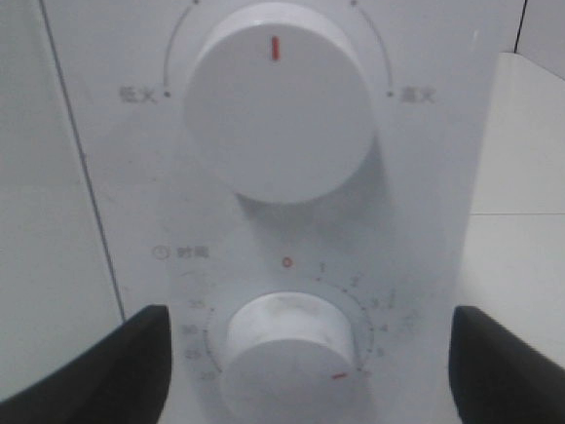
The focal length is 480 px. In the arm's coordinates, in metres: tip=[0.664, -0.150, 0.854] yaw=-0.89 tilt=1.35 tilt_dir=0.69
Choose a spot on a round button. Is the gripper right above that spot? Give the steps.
Round button: at (286, 379)
Where the gripper would land: (312, 338)
Offset right in the image ≈ -0.006 m
Offset up in the image ≈ -0.001 m
Image right, in the arm's axes = (cos(yaw), sin(yaw)) = (cos(-0.89), sin(-0.89)) = (0.629, -0.777)
Image up, in the arm's axes = (-sin(yaw), cos(yaw)) = (0.777, 0.629)
Move = offset right × image right + offset up × image up = -0.006 × (0.629, -0.777) + (-0.001) × (0.777, 0.629) = (-0.005, 0.004) m
New position = tip + move = (0.664, -0.150) + (-0.005, 0.004) = (0.659, -0.146) m
Distance to move = √((-0.005)² + 0.004²) = 0.006 m
Lined up (within 0.02 m)? 0.006 < 0.02, so yes
